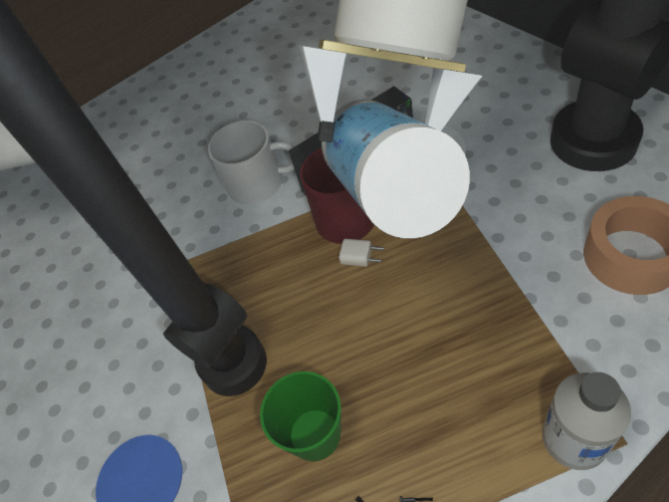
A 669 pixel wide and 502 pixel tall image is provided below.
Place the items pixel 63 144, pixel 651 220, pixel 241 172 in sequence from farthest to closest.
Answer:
pixel 241 172
pixel 651 220
pixel 63 144

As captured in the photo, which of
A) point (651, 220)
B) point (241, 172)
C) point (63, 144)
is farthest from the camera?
point (241, 172)

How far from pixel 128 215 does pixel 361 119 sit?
198 millimetres

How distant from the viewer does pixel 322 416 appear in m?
0.637

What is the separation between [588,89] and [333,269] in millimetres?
386

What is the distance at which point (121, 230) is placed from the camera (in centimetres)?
45.3

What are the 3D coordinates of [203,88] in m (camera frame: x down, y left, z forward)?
(-0.290, 0.233, 1.028)

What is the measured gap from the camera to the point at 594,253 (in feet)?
2.188

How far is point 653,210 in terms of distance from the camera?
67.4cm

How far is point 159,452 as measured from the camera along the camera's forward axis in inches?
25.47

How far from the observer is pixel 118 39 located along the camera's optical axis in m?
2.376

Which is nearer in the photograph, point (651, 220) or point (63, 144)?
point (63, 144)

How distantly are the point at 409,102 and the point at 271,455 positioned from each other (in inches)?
19.30

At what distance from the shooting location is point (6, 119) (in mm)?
363

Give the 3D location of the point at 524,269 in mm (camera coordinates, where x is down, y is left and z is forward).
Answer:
(22, -231, 710)

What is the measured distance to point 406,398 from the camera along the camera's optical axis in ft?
2.091

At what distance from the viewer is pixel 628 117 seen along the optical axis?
77.7 centimetres

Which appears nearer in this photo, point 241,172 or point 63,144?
point 63,144

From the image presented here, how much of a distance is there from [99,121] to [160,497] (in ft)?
2.232

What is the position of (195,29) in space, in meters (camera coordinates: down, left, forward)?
(-0.890, 0.559, 2.322)

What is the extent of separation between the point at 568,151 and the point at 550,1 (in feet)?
0.922

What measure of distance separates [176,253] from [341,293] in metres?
0.268
